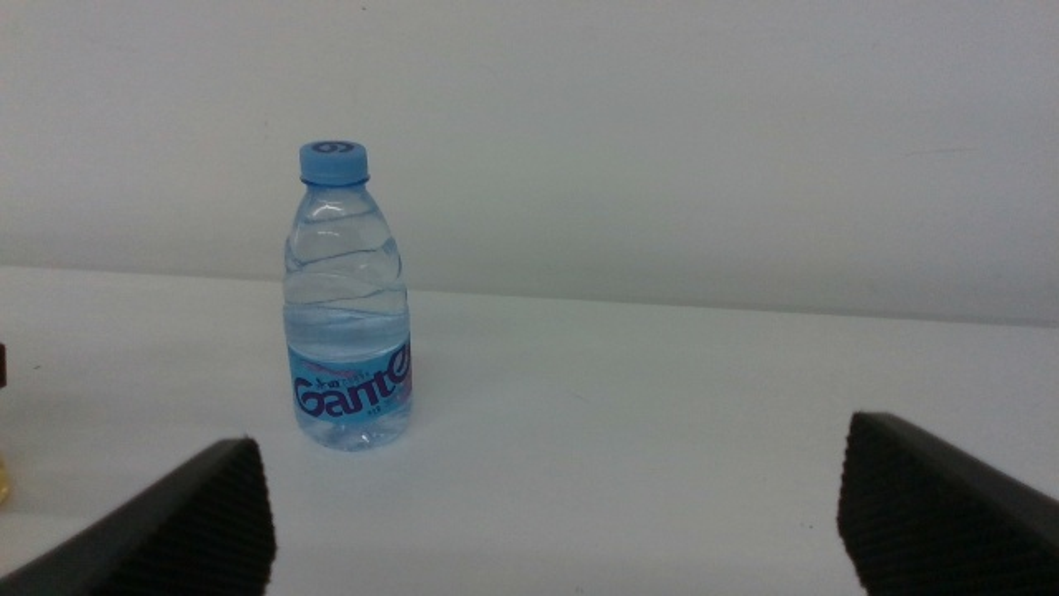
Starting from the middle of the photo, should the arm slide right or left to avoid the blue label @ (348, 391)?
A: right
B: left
A
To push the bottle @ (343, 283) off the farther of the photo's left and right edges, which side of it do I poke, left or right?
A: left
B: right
A
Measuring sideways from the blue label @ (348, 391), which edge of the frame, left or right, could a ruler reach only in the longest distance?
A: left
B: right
B
